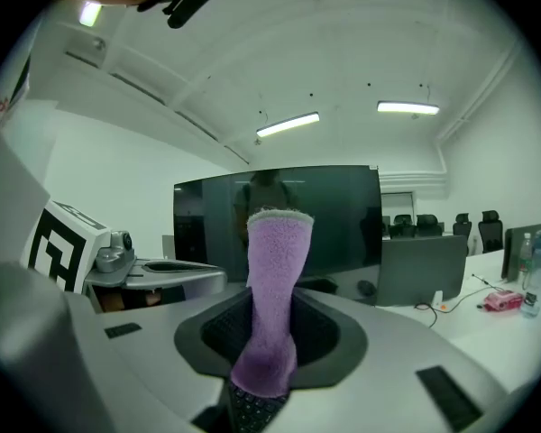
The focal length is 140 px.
How far is the big monitor at (341, 226) from point (294, 181)? Around 6.3 inches, point to point.
At what distance from the camera does point (325, 204) appear? Point (325, 204) sits about 12.4 inches away.
Please tell me the depth of point (365, 115) as seen from the camera. Maybe 84.5 inches.
Tell me the distance from the viewpoint to the big monitor at (341, 226). Its depth is about 12.0 inches.
Which of point (353, 179) and point (169, 198) is at the front, depth-wise? That would be point (353, 179).
Camera-to-point (333, 151) range? Depth: 119.1 inches.
What distance separates point (294, 181) from the camera? Its depth is about 13.0 inches.
Work out how far point (290, 161) is from the camera's viewpoint. Estimated at 140.7 inches.
